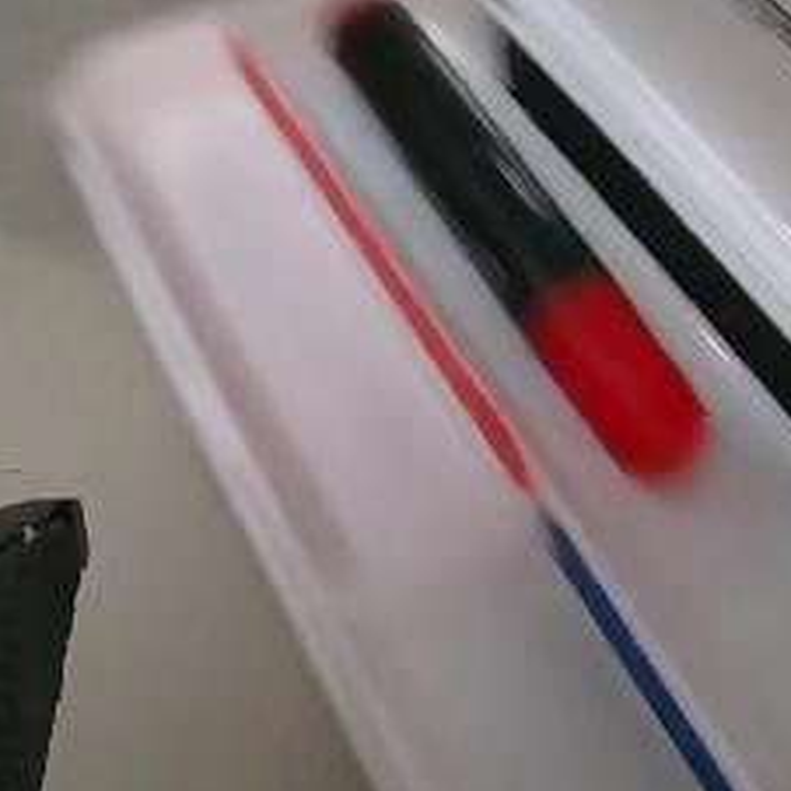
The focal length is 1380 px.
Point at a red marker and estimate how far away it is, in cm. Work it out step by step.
Pixel: (565, 302)
Opposite edges: (477, 263), (554, 207)
Size in pixels = √((554 − 477)² + (263 − 207)²) = 95 px
Physical size ≈ 1.7 cm
Depth = focal length × physical size ÷ size in pixels = 1380 × 1.7 ÷ 95 = 24.7 cm
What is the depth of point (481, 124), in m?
0.262
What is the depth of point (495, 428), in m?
0.233
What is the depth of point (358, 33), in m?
0.279
